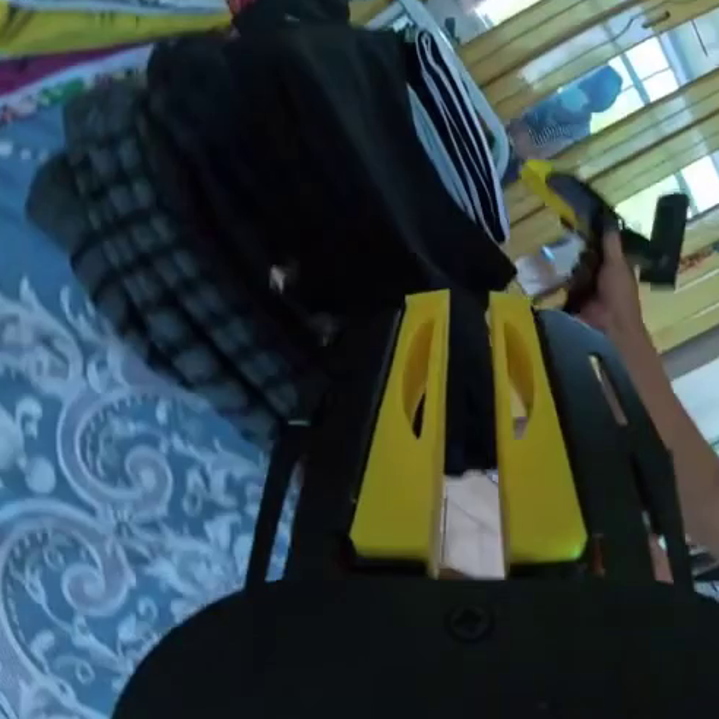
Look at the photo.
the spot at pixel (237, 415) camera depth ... 37.4 centimeters.
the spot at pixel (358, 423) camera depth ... 8.7 centimeters.
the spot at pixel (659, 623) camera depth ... 4.0 centimeters.
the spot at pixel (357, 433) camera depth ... 8.5 centimeters.
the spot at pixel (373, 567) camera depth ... 6.8 centimeters.
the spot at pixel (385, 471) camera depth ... 7.8 centimeters.
